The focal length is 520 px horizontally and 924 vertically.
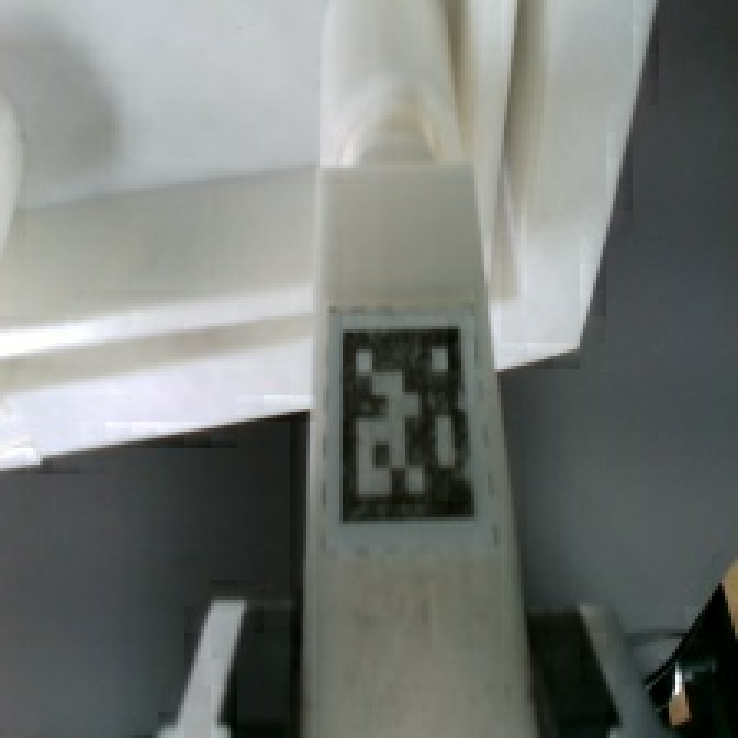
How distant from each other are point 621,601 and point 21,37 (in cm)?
35.4

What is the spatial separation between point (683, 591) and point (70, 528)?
363mm

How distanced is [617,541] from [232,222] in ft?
0.80

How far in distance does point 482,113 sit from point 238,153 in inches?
2.90

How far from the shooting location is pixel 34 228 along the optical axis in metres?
0.16

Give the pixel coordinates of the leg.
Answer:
[410,397]

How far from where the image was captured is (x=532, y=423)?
0.23 m

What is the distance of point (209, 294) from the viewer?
0.15 m

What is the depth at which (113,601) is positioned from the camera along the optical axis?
300 millimetres

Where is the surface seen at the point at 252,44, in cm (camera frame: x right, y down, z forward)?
(-3.3, -4.8, 13.9)

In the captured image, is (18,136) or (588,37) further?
(18,136)

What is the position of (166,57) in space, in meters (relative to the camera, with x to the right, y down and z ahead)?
(-0.056, -0.046, 0.140)

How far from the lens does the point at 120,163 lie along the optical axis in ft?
0.51

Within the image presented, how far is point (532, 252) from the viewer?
0.469 ft

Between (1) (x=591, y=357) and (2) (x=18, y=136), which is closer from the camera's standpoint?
(2) (x=18, y=136)

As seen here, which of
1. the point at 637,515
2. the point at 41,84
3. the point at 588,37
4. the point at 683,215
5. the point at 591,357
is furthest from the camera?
the point at 637,515

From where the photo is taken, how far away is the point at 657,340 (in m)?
0.21

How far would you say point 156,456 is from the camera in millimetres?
231
